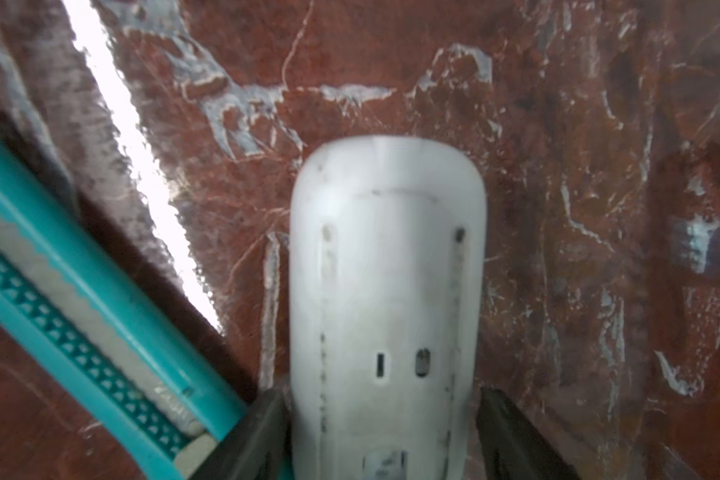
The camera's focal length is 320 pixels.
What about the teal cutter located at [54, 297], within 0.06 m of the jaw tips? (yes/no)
no

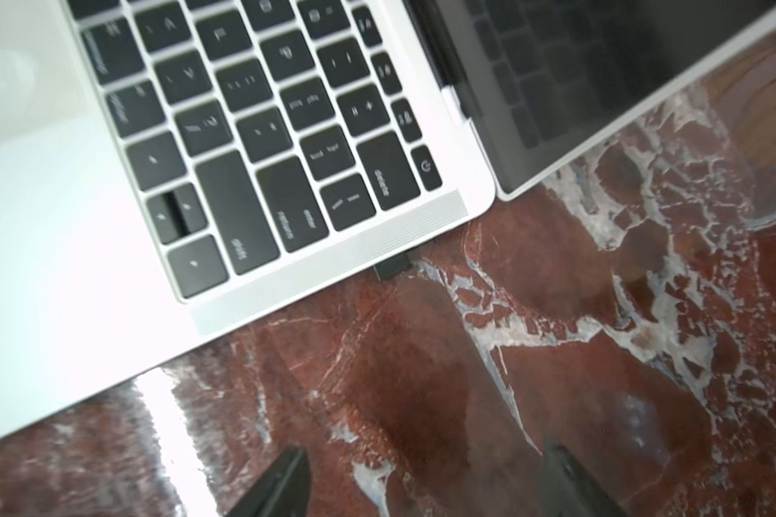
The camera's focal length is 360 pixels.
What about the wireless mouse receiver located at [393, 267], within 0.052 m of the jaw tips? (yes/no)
no

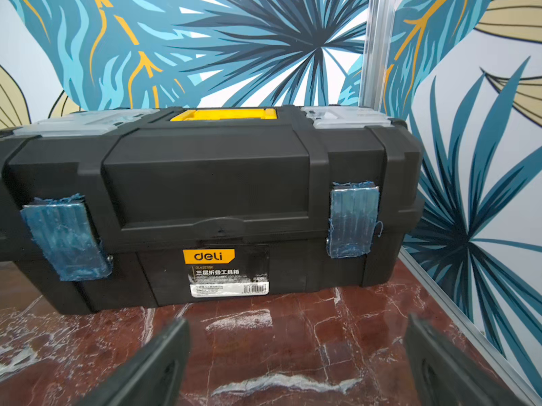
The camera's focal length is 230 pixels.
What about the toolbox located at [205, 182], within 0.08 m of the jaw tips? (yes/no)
no

